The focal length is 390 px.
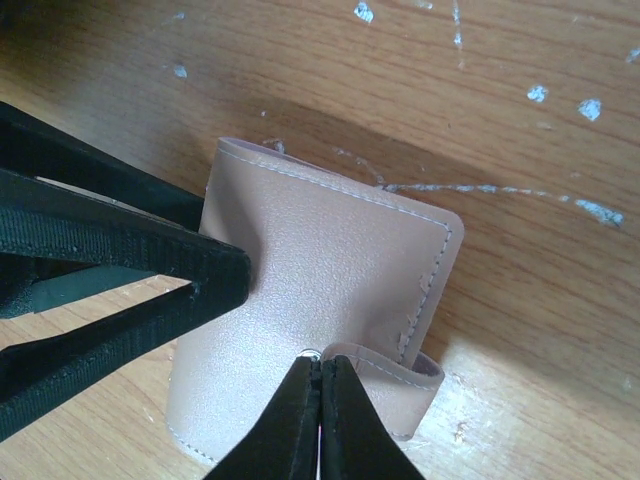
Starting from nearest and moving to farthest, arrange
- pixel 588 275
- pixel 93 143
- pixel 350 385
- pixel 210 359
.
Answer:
pixel 350 385, pixel 588 275, pixel 210 359, pixel 93 143

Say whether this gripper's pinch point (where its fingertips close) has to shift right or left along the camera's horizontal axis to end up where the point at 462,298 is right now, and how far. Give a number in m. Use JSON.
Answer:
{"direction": "right", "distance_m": 0.039}

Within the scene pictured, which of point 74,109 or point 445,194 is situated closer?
point 445,194

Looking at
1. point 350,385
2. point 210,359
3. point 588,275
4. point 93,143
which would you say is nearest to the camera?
point 350,385

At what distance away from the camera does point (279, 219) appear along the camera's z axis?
0.106 meters

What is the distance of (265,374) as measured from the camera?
11.4cm

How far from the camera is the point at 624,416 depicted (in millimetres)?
100

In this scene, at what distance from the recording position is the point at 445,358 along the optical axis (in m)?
0.116

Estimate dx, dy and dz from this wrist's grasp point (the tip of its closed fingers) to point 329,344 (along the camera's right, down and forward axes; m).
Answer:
(0.001, -0.004, 0.011)

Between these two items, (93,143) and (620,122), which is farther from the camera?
(93,143)

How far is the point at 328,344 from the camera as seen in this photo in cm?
10.6

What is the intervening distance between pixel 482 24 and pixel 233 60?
0.076m

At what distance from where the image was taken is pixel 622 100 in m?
0.090

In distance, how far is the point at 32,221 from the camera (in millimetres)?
72

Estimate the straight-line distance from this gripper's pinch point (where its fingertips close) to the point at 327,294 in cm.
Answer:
2.0

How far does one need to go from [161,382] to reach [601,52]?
186 millimetres

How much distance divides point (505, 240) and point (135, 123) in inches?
5.39

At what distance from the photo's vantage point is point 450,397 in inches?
4.62

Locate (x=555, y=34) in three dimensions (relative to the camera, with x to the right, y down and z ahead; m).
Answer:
(0.057, -0.049, 0.093)

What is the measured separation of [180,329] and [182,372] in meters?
0.034

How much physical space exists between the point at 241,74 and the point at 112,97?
0.200 ft

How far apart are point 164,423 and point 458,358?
130 mm

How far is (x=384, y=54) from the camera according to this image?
11.0cm

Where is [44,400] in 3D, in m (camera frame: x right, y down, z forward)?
(-0.062, 0.036, 0.087)

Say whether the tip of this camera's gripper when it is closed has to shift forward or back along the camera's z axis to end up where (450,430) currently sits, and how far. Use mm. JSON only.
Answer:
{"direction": "forward", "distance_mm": 23}

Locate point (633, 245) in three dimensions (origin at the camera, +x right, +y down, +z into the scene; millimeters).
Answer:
(76, 2, 94)

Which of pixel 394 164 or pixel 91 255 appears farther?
pixel 394 164
